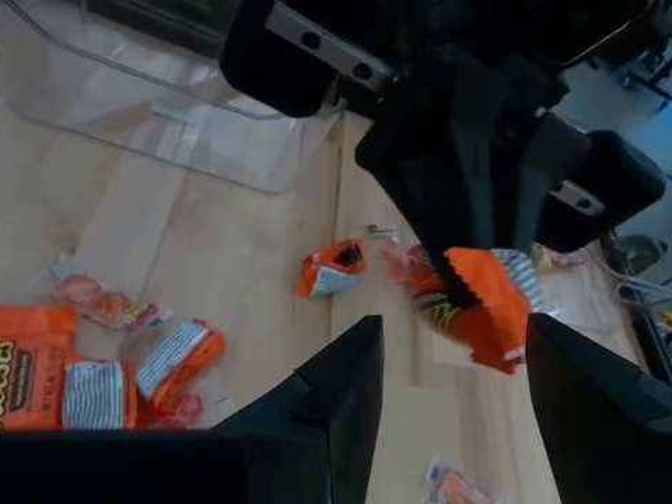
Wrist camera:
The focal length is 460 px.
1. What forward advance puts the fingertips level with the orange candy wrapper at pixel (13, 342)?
Approx. 4.8 in
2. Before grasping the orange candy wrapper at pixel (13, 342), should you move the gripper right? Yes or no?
No
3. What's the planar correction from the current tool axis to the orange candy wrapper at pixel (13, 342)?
8.9 in to the left / 3.1 in down
